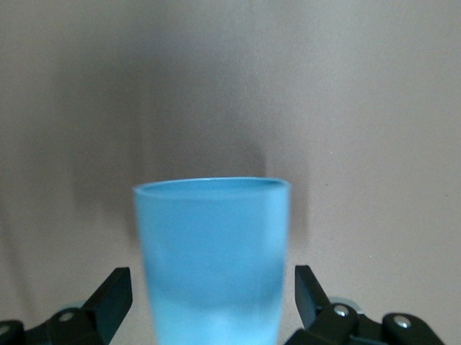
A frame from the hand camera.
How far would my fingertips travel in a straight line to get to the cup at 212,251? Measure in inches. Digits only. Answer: 1.3
